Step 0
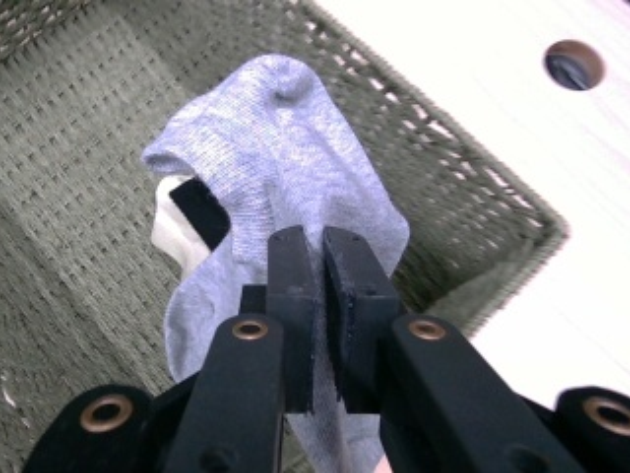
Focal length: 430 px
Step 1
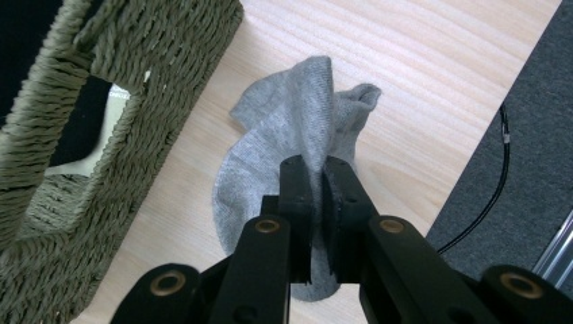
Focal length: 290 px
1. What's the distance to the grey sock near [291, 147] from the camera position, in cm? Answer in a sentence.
The camera is 14.5 cm from the grey sock near [291, 147].
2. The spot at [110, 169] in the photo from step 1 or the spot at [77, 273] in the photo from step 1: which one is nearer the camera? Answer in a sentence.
The spot at [110, 169] in the photo from step 1 is nearer the lens.
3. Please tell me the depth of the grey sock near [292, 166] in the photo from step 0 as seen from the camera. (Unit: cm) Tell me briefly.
Looks like 13.4 cm.
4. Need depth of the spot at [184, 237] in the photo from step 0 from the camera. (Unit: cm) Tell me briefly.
28.6 cm.
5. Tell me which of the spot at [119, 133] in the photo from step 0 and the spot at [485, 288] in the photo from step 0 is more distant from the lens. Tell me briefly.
Probably the spot at [119, 133] in the photo from step 0.
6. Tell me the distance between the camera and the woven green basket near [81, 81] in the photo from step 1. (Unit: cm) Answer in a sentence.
I'd estimate 11.3 cm.
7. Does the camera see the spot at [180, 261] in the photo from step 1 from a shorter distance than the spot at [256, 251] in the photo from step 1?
no
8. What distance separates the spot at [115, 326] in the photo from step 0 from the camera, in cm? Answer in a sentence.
The camera is 28.3 cm from the spot at [115, 326] in the photo from step 0.
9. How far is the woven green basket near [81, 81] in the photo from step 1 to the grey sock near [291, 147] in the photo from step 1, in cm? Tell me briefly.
About 9.1 cm apart.
